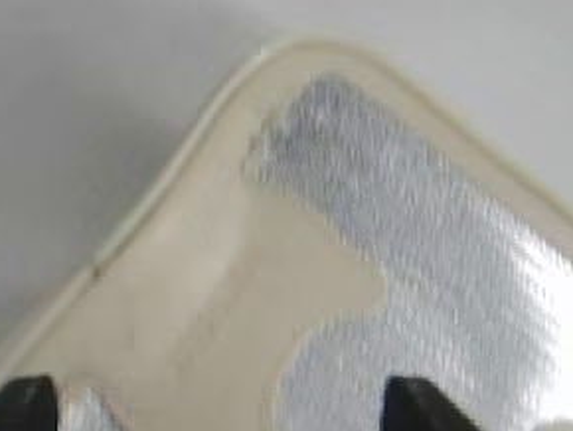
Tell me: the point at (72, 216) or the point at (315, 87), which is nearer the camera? The point at (315, 87).
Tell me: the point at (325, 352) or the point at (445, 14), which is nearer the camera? The point at (325, 352).
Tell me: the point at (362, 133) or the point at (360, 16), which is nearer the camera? The point at (362, 133).
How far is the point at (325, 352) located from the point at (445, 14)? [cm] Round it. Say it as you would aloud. Thirty-two centimetres.
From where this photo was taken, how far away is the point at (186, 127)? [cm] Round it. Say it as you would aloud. Forty-six centimetres.
